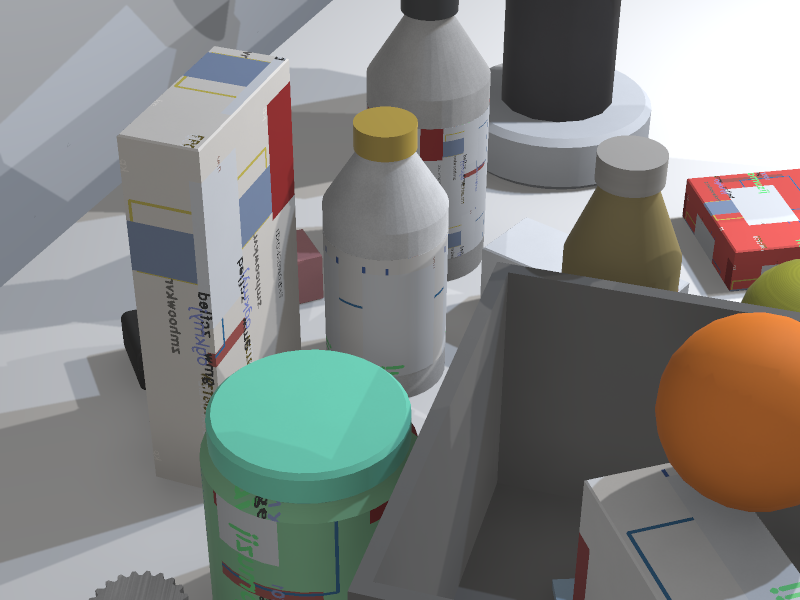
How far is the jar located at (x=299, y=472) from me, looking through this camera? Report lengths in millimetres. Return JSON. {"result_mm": 553}
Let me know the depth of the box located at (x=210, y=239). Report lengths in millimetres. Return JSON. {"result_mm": 624}
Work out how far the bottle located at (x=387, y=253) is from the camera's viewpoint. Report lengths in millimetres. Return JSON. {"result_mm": 708}
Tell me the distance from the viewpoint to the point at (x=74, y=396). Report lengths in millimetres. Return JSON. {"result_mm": 760}
